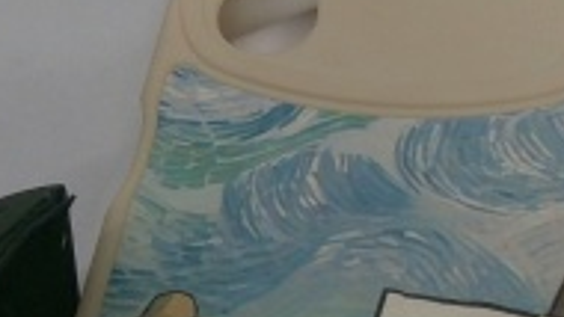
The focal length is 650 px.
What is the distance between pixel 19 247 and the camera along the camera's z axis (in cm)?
7.4

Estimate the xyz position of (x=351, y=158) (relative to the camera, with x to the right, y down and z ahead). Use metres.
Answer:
(0.011, 0.000, 0.100)

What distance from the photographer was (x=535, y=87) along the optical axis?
10.4cm

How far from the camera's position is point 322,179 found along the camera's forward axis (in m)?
0.099

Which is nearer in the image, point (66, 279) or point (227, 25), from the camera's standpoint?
point (66, 279)

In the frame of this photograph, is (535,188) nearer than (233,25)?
Yes

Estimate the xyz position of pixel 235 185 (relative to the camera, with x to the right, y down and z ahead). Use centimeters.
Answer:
(-0.7, 0.4, 10.0)

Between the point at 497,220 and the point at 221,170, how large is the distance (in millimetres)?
42

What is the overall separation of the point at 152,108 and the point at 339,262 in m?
0.041

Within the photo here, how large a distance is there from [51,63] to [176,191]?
0.050 meters

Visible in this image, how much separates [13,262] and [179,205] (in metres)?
0.030

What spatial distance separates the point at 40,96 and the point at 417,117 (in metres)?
0.073

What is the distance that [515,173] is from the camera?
0.097 metres

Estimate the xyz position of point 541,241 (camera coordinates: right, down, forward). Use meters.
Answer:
(0.037, 0.012, 0.091)

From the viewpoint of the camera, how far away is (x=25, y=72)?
0.131 metres

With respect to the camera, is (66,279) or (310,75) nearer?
(66,279)

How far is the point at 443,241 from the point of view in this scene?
0.092 metres

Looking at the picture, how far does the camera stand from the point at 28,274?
0.075 meters

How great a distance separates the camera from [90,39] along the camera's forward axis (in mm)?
134

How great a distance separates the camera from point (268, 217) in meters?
0.096

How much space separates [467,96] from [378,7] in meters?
0.024
